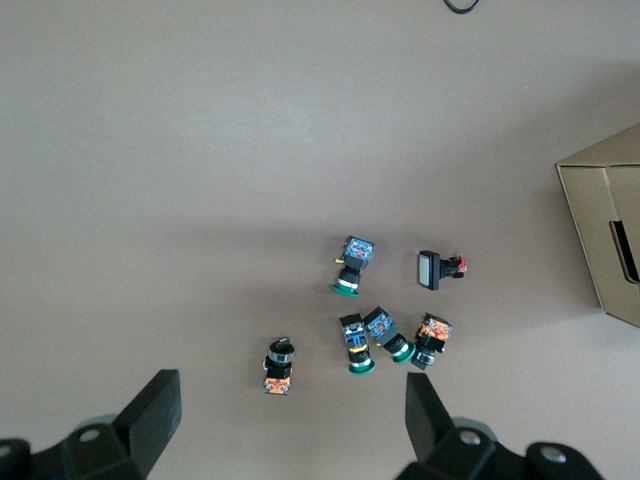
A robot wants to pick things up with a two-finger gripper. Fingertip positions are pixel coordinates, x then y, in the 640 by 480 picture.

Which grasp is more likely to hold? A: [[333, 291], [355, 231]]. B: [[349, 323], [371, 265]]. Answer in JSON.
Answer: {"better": "A", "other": "slips"}

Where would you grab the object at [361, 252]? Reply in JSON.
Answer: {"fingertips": [[330, 257], [369, 270]]}

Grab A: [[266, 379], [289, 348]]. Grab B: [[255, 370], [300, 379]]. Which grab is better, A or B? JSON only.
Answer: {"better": "B", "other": "too_narrow"}

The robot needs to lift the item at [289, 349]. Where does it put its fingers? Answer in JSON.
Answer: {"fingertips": [[257, 361], [298, 366]]}

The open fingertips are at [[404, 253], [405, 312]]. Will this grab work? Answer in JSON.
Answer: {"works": false, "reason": "misses"}

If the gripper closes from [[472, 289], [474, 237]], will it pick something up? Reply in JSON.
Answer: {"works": false, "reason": "misses"}

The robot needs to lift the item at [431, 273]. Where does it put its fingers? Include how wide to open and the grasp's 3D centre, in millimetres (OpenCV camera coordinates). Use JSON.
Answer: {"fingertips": [[430, 239], [438, 293]], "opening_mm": 81, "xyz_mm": [159, 35, 548]}

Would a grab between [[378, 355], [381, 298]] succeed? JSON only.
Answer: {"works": true}

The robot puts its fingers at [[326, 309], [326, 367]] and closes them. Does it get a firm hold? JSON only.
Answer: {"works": false, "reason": "misses"}

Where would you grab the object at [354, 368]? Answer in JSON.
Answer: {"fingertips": [[384, 361], [396, 311]]}

